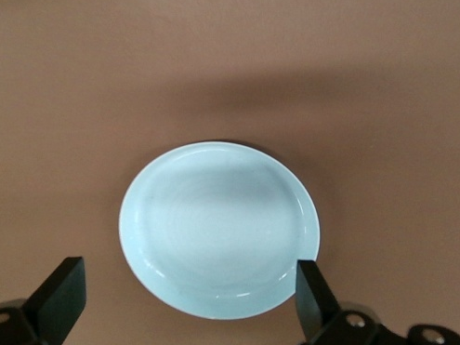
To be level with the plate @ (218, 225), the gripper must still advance 0.176 m.
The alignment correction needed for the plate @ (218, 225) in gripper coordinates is 0.013 m to the right and 0.044 m down.
